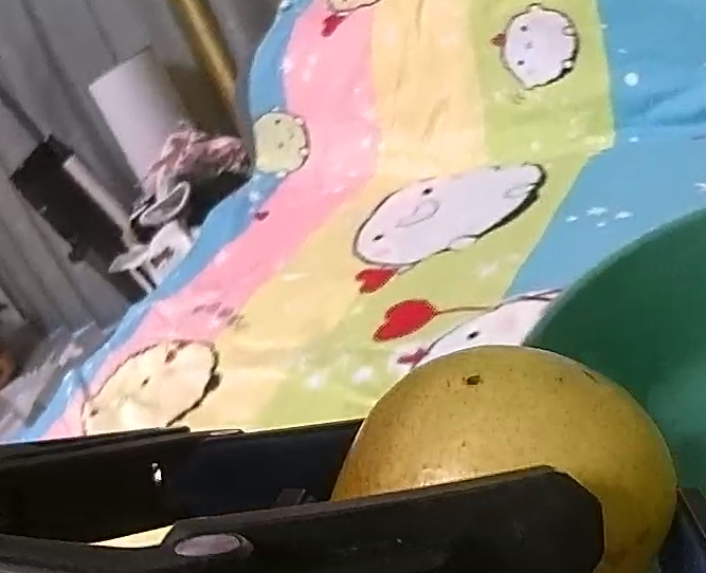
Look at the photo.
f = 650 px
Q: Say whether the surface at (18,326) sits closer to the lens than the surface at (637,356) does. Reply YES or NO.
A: NO
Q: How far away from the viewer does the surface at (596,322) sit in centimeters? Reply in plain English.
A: The depth of the surface at (596,322) is 22.6 cm.
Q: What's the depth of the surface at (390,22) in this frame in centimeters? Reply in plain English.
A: In this image, the depth of the surface at (390,22) is roughly 63.1 cm.
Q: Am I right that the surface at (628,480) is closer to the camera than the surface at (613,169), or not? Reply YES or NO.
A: YES
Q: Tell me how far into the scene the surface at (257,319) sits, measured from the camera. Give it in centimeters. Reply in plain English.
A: From the viewpoint of this photo, the surface at (257,319) is 52.1 cm away.
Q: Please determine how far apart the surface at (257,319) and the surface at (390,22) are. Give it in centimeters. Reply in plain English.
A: distance from the surface at (257,319) to the surface at (390,22) is roughly 33.3 cm
